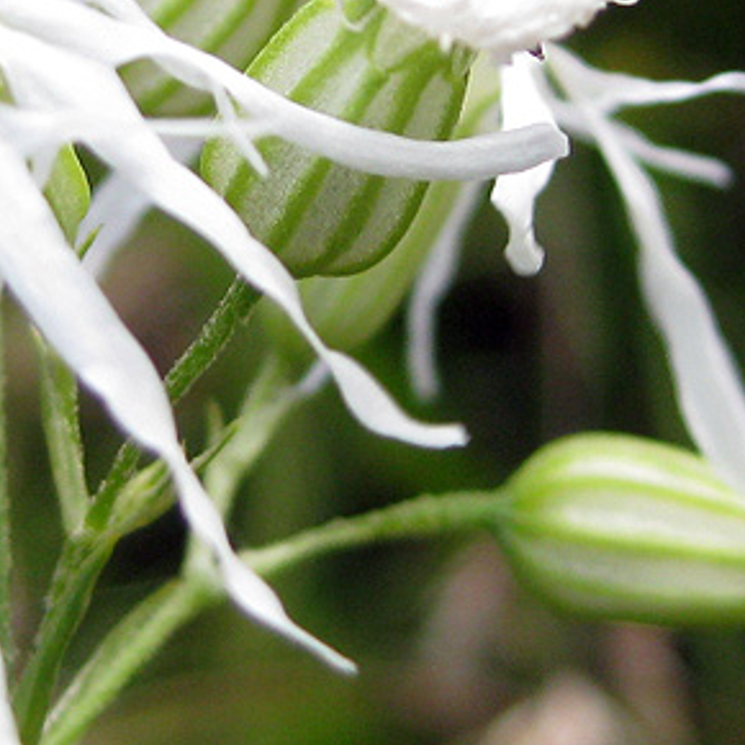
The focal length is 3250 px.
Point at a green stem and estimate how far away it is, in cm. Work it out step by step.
Location: (209, 589)
Edges: (50, 718), (497, 491)
Span in the image = √((497 − 50)² + (718 − 491)²) = 501 px
Actual span ≈ 1.5 cm
Depth = focal length × actual span / span in the image = 3250 × 1.5 / 501 = 9.7 cm
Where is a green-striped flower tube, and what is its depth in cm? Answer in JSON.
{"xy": [676, 540], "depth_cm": 9.8}
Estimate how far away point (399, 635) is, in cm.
17.0
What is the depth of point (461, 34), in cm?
8.6
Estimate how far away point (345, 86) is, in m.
0.086
